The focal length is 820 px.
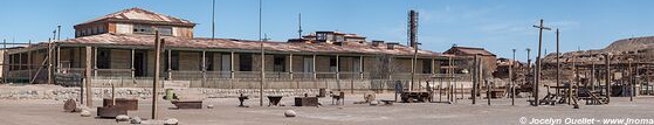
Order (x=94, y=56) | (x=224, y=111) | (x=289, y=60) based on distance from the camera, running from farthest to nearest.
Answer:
(x=289, y=60) > (x=94, y=56) > (x=224, y=111)

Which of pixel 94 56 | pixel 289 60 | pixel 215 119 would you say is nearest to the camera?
pixel 215 119

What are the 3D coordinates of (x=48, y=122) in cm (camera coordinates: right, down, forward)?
(-634, 136, 1863)

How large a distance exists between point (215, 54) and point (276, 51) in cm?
341

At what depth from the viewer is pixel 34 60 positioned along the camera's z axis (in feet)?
152

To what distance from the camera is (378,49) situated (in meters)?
54.5

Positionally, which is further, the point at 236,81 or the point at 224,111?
the point at 236,81

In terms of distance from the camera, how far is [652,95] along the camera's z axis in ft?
164

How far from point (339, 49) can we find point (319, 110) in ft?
73.2

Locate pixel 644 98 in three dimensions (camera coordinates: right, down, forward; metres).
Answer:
(16.75, 1.92, 43.00)

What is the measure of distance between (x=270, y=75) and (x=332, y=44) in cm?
1161

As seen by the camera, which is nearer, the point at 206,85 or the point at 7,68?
the point at 206,85

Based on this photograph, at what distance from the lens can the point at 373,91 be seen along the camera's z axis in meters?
47.8

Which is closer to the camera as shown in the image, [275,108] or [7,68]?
[275,108]

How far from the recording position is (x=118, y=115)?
2070cm

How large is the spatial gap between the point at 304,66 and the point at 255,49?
489 centimetres

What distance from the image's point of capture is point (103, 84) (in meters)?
37.6

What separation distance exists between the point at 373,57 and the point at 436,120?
2878 centimetres

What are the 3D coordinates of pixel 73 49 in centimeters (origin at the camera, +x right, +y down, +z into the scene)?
(-1306, -66, 4210)

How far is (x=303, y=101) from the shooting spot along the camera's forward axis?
30.9m

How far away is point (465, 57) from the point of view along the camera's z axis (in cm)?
5430

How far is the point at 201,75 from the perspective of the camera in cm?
4280

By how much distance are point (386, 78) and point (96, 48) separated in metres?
18.3
